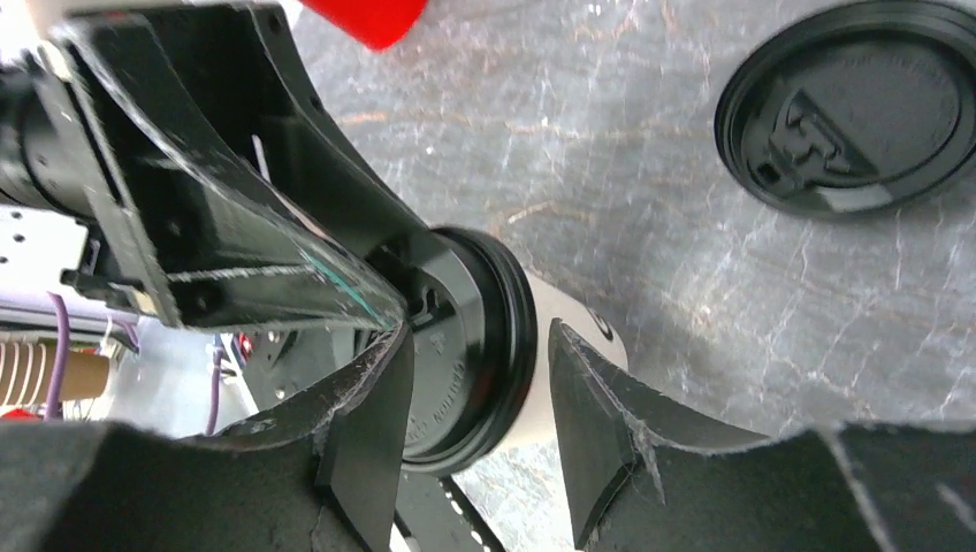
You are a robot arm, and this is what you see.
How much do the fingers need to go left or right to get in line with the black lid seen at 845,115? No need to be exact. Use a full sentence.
Relative to the jaws, the side-to-side position of the black lid seen at 845,115 is 15 cm right.
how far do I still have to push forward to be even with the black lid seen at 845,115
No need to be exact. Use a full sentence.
In the pointing direction, the distance still to close between the jaws and the black lid seen at 845,115 is 10 cm.
